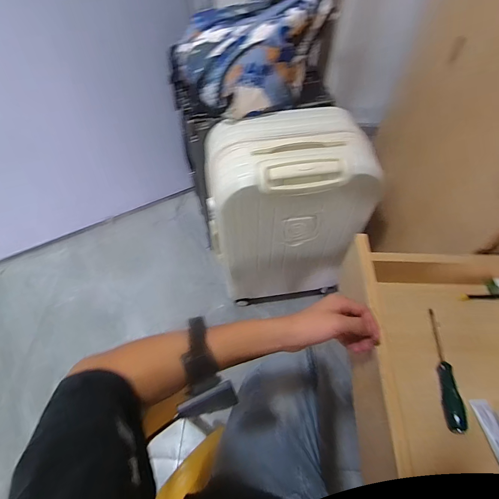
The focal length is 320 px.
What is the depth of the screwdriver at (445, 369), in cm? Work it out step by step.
Edge pixels: (431, 309), (459, 433)
Actual size parallel to the image plane ≈ 20.8 cm
Apparent size = √((459 − 431)² + (433 − 309)²) = 127 px
Distance = focal length × actual size / apparent size = 320 × 20.8 / 127 = 52.4 cm
